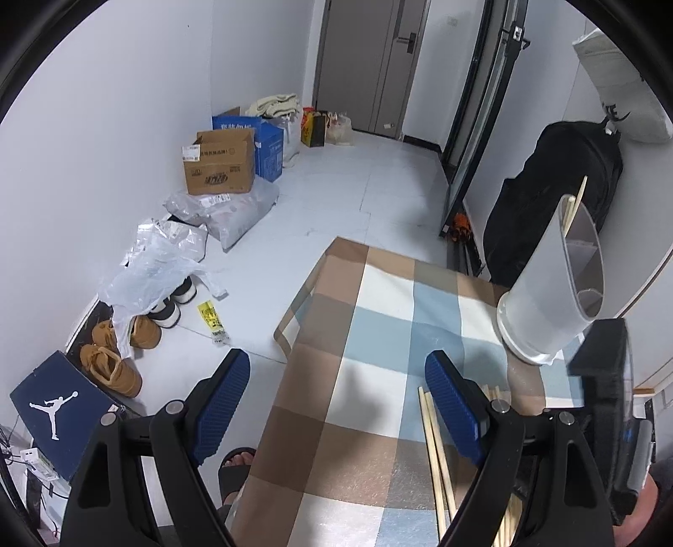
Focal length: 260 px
For this photo, is the point at column 341, row 364 or the point at column 340, row 429 closer to the camera?
a) the point at column 341, row 364 b) the point at column 340, row 429
b
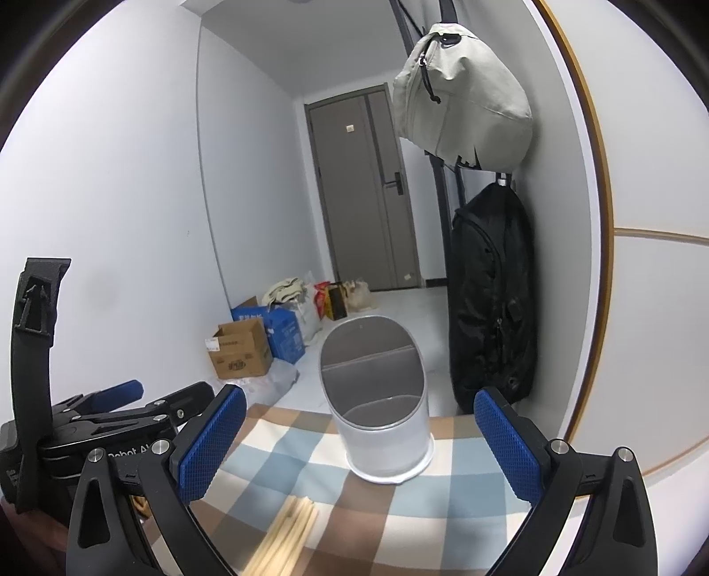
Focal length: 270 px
For this photo, is the point at column 382, row 279 or the point at column 303, row 512 closer to the camera?
a) the point at column 303, row 512 b) the point at column 382, row 279
a
